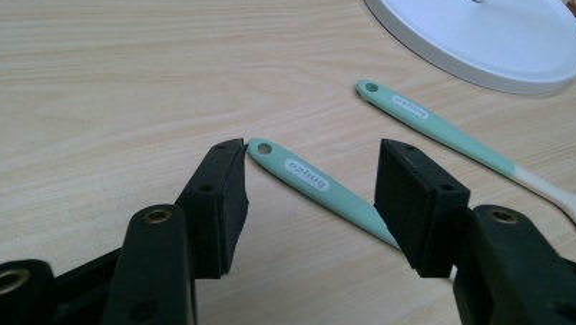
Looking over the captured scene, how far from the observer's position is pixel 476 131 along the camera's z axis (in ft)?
0.659

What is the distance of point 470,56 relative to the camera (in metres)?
0.224

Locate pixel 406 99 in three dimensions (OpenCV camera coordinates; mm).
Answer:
(73, -39, 190)

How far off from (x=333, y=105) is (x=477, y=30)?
0.504ft

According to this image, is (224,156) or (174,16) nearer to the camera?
(224,156)

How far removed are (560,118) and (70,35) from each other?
1.086ft

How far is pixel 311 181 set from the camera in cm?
15.0

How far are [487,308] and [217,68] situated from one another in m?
0.171

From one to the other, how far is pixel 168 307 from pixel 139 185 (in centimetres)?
10.3

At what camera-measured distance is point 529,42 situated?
0.252 meters

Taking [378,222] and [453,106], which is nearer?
[378,222]

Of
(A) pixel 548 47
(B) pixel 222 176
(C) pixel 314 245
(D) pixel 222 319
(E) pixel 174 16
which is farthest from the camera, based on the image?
(A) pixel 548 47

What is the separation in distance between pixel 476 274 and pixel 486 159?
0.137 meters

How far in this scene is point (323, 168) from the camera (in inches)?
6.45

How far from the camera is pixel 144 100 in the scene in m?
0.164

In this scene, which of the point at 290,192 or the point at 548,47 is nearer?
the point at 290,192

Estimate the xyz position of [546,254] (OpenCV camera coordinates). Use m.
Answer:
(0.050, 0.018, 0.059)

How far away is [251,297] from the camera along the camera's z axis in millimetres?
126

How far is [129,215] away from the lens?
13.3cm

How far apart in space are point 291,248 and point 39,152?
0.396 ft

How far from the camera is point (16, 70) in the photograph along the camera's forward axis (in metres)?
0.159

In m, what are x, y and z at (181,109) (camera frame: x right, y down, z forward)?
(-0.057, -0.028, 0.166)

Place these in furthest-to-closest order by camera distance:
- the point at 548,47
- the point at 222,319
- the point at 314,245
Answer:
1. the point at 548,47
2. the point at 314,245
3. the point at 222,319
